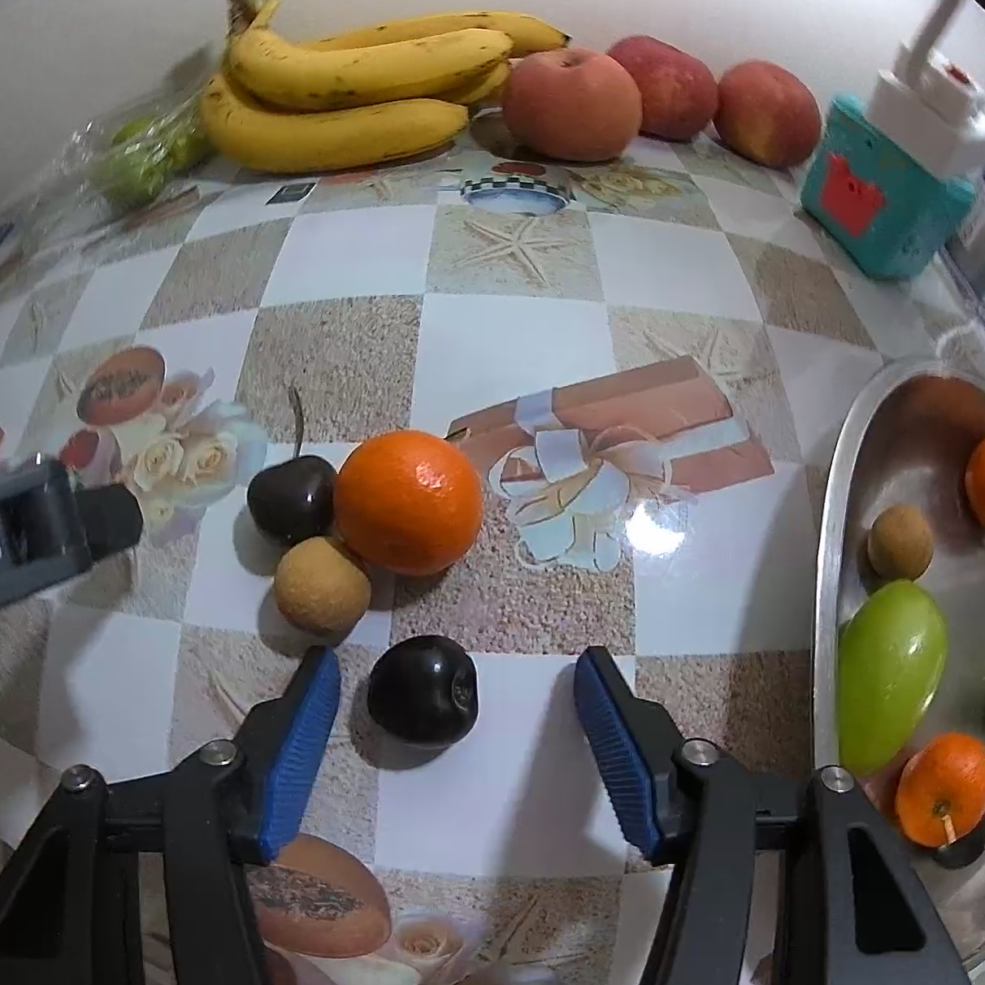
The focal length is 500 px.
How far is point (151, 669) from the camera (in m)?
0.133
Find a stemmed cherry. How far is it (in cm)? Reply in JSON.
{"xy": [291, 499], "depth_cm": 12.7}
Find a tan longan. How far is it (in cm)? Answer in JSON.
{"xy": [323, 594], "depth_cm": 11.6}
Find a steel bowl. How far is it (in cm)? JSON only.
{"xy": [831, 491], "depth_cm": 10.3}
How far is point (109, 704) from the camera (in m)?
0.129
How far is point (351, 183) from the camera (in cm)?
20.4
